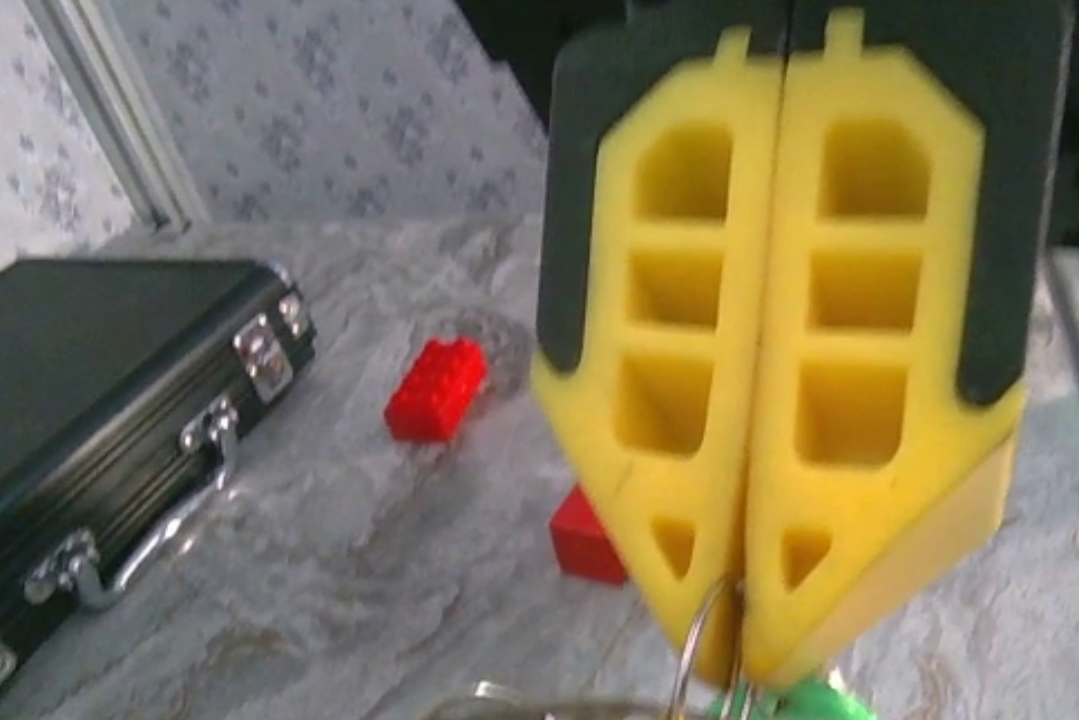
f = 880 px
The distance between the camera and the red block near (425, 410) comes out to 44.1 cm.
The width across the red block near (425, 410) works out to 3.5 cm.
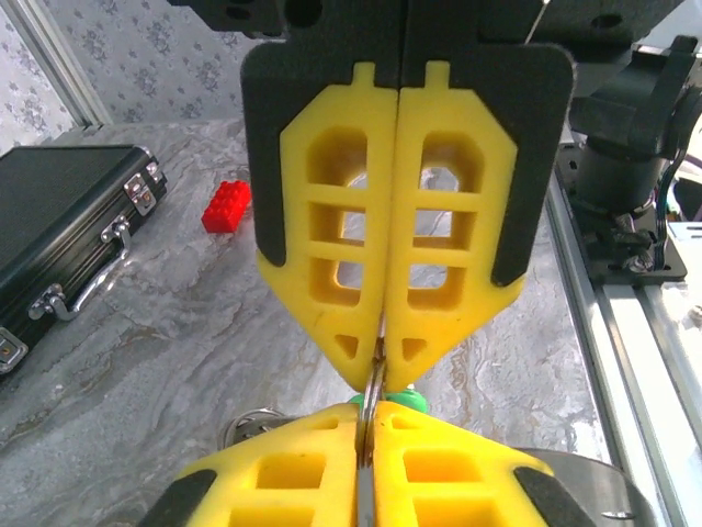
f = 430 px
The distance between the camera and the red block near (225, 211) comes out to 44.3 cm.
